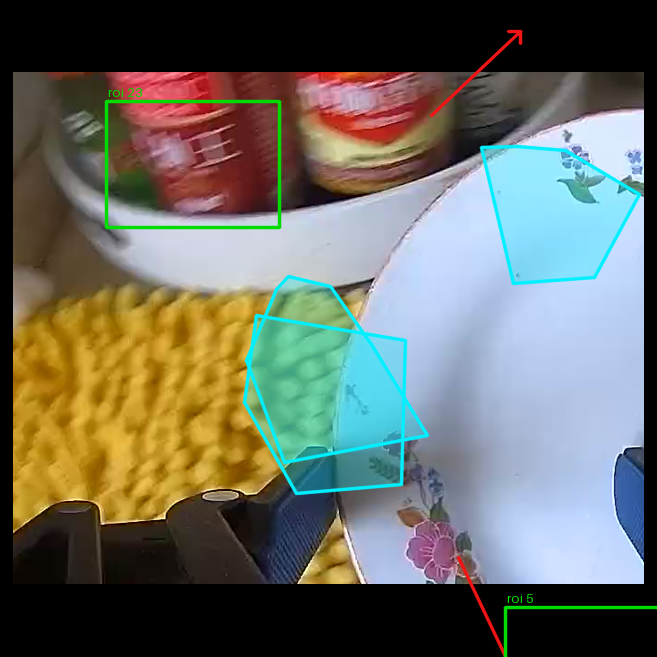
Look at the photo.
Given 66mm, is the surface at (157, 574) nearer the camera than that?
no
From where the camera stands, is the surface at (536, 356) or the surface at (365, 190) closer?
the surface at (536, 356)
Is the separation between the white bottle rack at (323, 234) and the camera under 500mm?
yes
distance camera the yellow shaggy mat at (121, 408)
around 270mm
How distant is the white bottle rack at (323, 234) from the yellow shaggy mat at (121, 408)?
around 107mm
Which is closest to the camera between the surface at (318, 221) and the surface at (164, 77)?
the surface at (164, 77)
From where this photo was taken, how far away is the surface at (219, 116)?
around 233mm
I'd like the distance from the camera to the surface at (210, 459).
around 245mm
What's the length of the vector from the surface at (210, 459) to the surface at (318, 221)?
around 97mm
